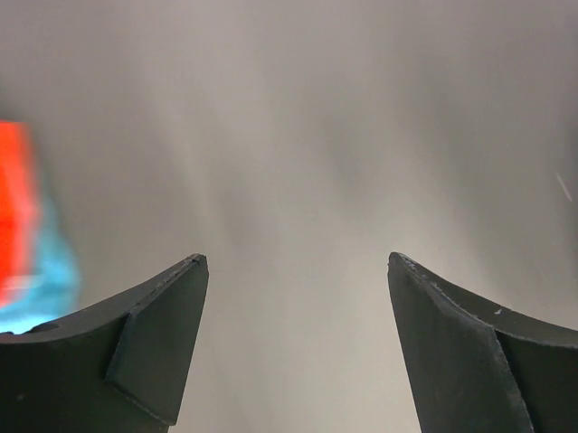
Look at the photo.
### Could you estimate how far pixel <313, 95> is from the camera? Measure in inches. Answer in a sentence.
The distance between the lens and pixel <313, 95> is 11.7 in.

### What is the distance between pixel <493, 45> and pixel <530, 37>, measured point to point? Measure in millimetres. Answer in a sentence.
The segment joining pixel <493, 45> and pixel <530, 37> has a length of 28 mm.

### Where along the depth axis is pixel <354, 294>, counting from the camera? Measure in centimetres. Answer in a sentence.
The camera is separated from pixel <354, 294> by 30.4 cm.

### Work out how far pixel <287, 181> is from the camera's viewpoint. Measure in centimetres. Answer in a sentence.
In camera coordinates, pixel <287, 181> has a depth of 30.4 cm.

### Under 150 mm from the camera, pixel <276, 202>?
no

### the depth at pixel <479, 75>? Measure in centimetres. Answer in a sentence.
The range from the camera to pixel <479, 75> is 28.1 cm.

